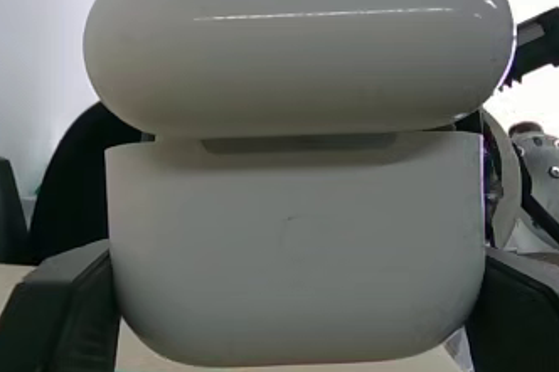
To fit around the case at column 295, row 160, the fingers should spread 1.1 inches.
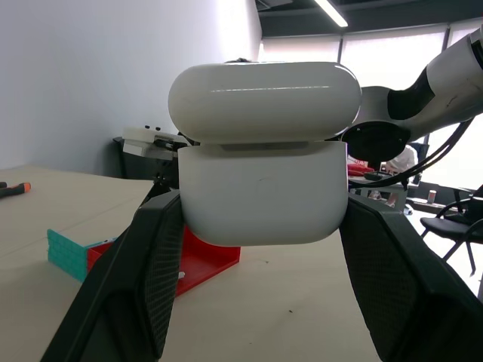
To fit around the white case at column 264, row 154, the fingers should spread 1.1 inches.
